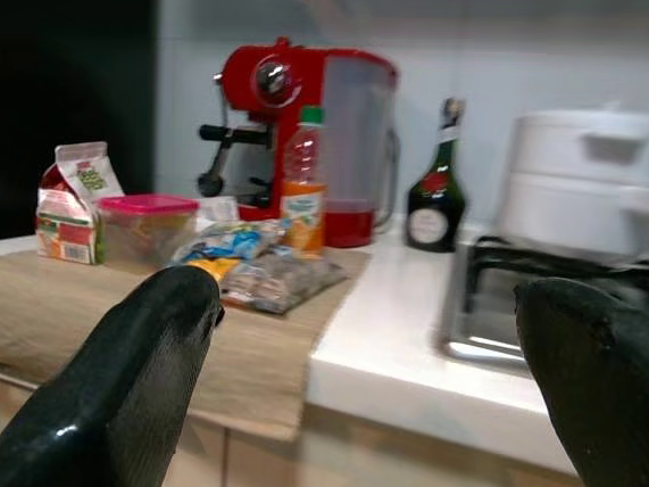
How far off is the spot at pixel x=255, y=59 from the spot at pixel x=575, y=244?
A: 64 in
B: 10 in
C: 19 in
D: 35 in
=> C: 19 in
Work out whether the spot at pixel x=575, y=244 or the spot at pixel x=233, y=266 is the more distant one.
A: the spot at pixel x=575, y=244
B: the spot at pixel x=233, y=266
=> A: the spot at pixel x=575, y=244
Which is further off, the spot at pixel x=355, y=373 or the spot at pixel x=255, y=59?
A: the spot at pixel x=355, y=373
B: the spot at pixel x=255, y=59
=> B: the spot at pixel x=255, y=59
